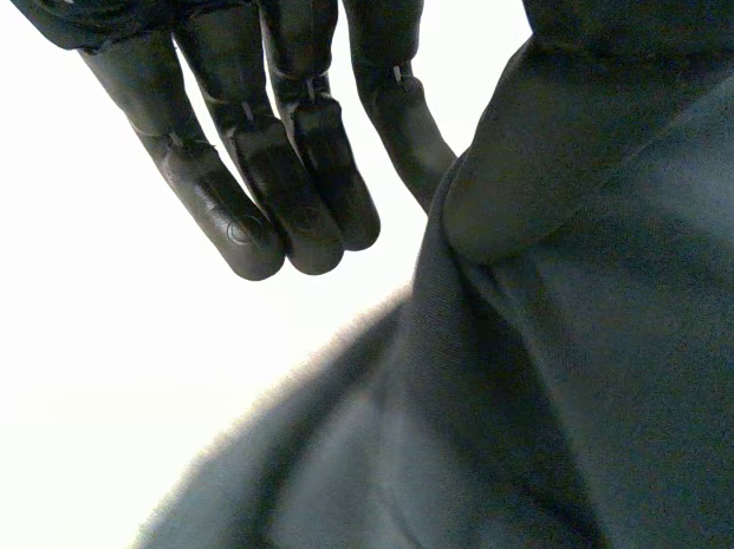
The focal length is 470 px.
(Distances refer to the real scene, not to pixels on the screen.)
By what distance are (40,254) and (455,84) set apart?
19.86 inches

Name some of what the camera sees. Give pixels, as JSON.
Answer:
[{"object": "dark garment", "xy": [579, 346]}]

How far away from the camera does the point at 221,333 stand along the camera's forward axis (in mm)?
509

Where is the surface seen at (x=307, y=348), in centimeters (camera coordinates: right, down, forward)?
(-6.9, 8.7, 54.4)

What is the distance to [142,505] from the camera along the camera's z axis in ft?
1.610

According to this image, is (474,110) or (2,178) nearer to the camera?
(2,178)

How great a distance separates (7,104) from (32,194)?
0.083 metres

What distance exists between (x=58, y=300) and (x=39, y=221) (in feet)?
0.257

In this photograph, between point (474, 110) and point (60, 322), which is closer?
point (60, 322)

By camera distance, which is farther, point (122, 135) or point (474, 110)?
point (474, 110)

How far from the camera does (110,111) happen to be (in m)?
0.458

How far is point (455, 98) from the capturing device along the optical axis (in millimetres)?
592

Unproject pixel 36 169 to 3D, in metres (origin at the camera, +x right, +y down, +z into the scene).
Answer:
(-0.315, -0.100, 0.438)

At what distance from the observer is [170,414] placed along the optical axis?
1.630ft

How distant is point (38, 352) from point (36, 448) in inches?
3.82

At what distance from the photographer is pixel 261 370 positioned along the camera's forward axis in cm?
52.6

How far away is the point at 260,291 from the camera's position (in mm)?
520

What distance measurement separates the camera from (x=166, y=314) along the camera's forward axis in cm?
48.8
